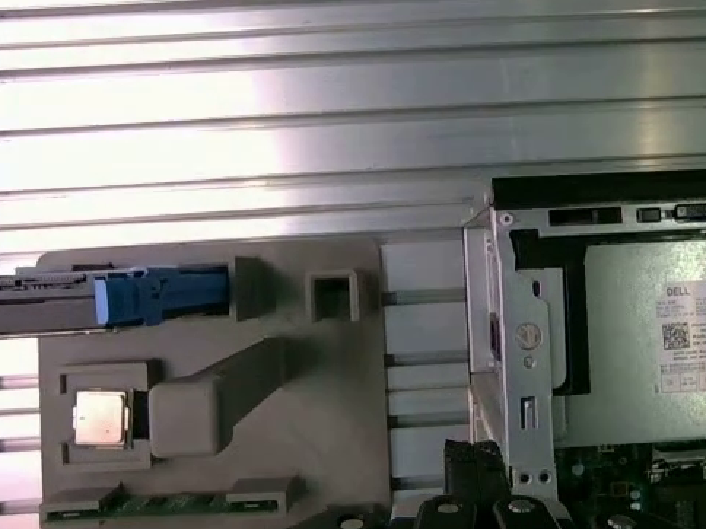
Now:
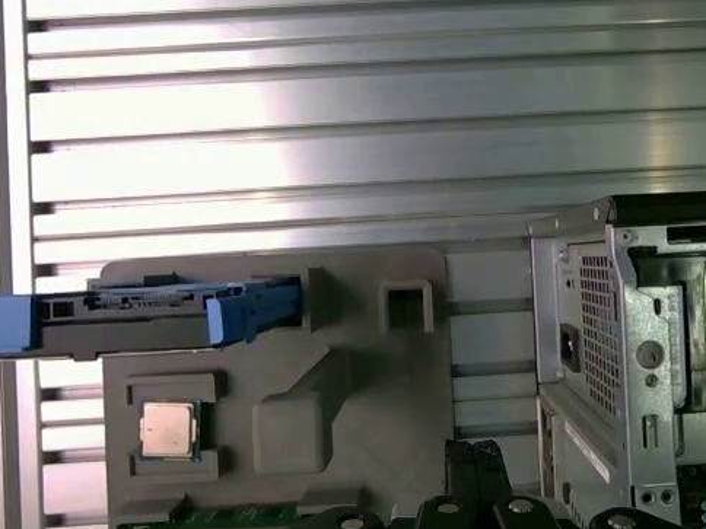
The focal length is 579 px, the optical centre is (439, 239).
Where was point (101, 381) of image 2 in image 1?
[37, 370]
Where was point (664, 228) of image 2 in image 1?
[546, 210]
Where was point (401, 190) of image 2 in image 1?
[338, 181]
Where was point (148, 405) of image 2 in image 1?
[81, 394]
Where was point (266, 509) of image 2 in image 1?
[198, 497]
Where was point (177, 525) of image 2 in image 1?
[108, 512]
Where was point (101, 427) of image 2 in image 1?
[37, 416]
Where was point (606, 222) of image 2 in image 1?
[490, 205]
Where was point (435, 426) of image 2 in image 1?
[367, 415]
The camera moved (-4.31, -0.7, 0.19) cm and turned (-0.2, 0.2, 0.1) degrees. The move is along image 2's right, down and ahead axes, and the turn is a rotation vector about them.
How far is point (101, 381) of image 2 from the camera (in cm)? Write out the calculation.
Match in image 1: (37, 370)
Lens distortion: small
Without the rotation = (37, 370) rotated by (0.2, -0.2, -0.1) degrees = (35, 369)
Shift in x = 35 - 101 = -66 px
Pixels from centre = 35 - 439 = -404 px
Depth = (focal length * move right - pixels from centre * move ahead) / shift = (579 * (-4.31) - (-404) * 0.19) / (-66) = (-2495.49 - (-76.76)) / (-66) = -2418.73 / (-66) = 36.6 cm
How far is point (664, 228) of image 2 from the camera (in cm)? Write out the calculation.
Match in image 1: (546, 210)
Lens distortion: small
Without the rotation = (546, 210) rotated by (0.2, -0.2, -0.1) degrees = (544, 208)
Shift in x = 544 - 664 = -120 px
Pixels from centre = 544 - 439 = 105 px
Depth = (focal length * move right - pixels from centre * move ahead) / shift = (579 * (-4.31) - 105 * 0.19) / (-120) = (-2495.49 - 19.95) / (-120) = -2515.44 / (-120) = 21.0 cm
